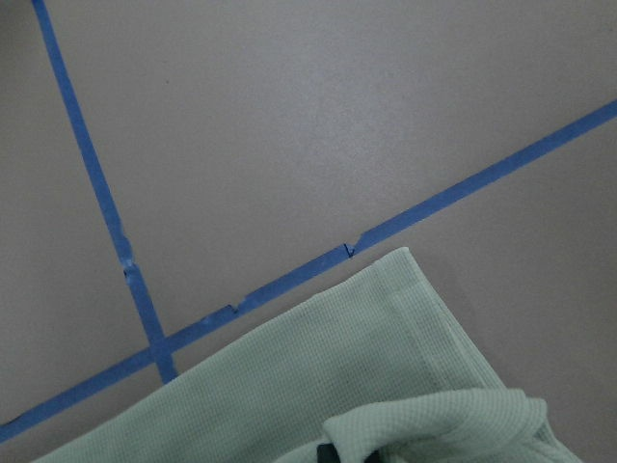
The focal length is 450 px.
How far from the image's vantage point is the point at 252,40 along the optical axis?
344mm

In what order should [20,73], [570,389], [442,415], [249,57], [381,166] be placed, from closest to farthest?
[442,415], [570,389], [381,166], [249,57], [20,73]

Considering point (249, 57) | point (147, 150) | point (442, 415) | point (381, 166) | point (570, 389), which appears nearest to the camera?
point (442, 415)

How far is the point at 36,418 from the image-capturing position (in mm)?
253

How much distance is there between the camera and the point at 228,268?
0.272 m

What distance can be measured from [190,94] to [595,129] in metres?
0.275

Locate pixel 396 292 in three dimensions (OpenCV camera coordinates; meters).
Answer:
(0.049, 0.035, 0.249)

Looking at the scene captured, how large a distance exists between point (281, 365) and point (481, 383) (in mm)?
105

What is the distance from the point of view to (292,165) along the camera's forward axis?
0.968 ft

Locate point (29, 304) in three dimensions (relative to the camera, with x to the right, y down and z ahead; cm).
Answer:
(-17.7, 4.7, 28.1)

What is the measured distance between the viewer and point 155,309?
26.9 centimetres

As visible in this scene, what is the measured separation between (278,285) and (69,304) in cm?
13.2

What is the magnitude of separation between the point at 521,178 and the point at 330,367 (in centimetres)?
16.1

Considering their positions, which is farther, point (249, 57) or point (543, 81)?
point (249, 57)

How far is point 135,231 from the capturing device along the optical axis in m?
0.291

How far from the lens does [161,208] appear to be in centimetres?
29.6

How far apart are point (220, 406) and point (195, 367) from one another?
2.6 centimetres

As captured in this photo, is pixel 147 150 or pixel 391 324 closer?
pixel 391 324

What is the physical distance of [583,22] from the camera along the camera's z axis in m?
0.310

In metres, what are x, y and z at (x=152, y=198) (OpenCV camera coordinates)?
(-0.105, -0.021, 0.299)

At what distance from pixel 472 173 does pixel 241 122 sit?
0.159 metres

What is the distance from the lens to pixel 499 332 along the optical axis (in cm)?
23.7
